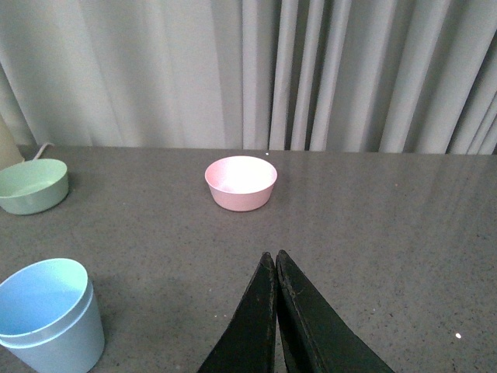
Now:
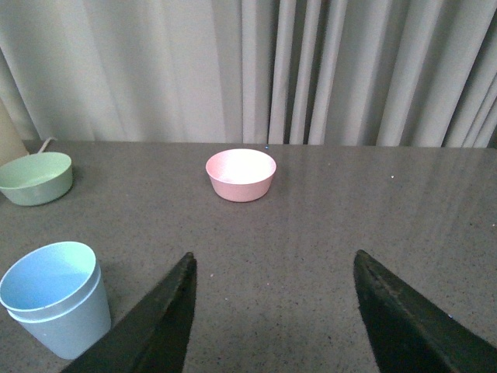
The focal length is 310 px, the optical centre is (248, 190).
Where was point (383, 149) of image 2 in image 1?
[386, 156]
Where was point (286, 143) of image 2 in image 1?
[287, 149]
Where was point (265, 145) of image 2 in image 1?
[266, 151]
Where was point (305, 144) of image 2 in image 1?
[307, 150]
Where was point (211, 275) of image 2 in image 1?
[210, 290]
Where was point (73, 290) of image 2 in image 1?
[65, 307]
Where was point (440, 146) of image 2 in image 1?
[445, 152]
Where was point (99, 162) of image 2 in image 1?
[95, 168]
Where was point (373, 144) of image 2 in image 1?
[376, 150]
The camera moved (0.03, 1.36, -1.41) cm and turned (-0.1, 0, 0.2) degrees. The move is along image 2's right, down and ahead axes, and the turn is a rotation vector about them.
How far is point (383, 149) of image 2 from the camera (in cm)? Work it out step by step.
Match in image 1: (386, 156)
Lens distortion: small
With the camera's turn undone = (386, 156) rotated by (0.1, 0, -0.2) degrees = (386, 155)
Disparity in y = 155 - 149 = 6 px, too small to triangulate
Estimated depth ~ 69.6 cm
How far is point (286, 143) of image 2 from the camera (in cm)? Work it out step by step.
Match in image 1: (287, 149)
Lens distortion: small
With the camera's turn undone = (287, 149) rotated by (0.1, 0, -0.2) degrees = (287, 148)
Disparity in y = 148 - 143 = 5 px, too small to triangulate
Estimated depth ~ 72.3 cm
